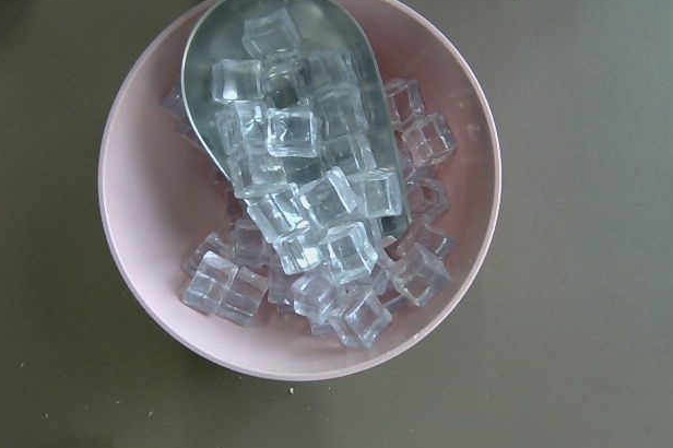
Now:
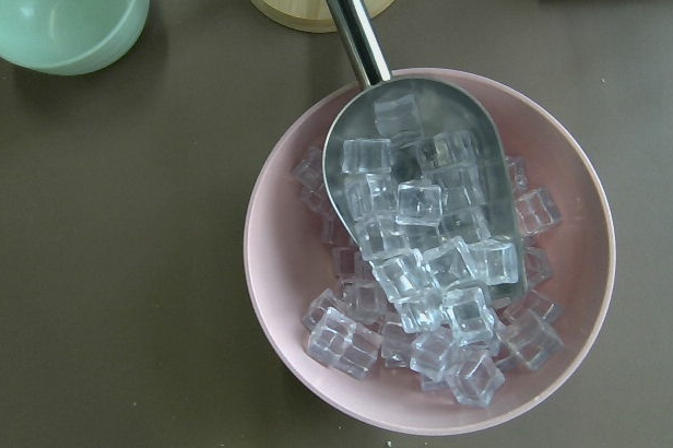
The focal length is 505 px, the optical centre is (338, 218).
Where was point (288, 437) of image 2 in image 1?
[188, 390]
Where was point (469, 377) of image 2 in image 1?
[349, 317]
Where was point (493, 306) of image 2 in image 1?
[382, 242]
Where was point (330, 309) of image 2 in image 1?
[209, 254]
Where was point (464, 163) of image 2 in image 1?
[343, 86]
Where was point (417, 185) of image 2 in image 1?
[292, 112]
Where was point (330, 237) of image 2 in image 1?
[216, 176]
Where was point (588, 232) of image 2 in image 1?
[479, 159]
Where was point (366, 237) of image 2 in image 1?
[238, 173]
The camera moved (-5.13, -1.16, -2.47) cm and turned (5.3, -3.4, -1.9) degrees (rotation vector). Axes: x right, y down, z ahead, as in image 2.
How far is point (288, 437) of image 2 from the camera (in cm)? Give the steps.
In image 1: (188, 390)
Lens distortion: small
With the camera's turn undone = (188, 390) rotated by (-5.3, 3.4, 1.9) degrees = (209, 436)
Disparity in x = 209 − 288 = -79 px
Pixels from centre = 209 − 338 = -129 px
Depth = (focal length × move right − pixels from centre × move ahead) / disparity = (505 × (-5.13) − (-129) × (-2.47)) / (-79) = (-2590.65 − 318.63) / (-79) = -2909.28 / (-79) = 36.8 cm
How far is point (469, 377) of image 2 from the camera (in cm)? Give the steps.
In image 1: (349, 317)
Lens distortion: small
With the camera's turn undone = (349, 317) rotated by (-5.3, 3.4, 1.9) degrees = (376, 368)
Disparity in x = 376 − 469 = -93 px
Pixels from centre = 376 − 338 = 38 px
Depth = (focal length × move right − pixels from centre × move ahead) / disparity = (505 × (-5.13) − 38 × (-2.47)) / (-93) = (-2590.65 − (-93.86)) / (-93) = -2496.79 / (-93) = 26.8 cm
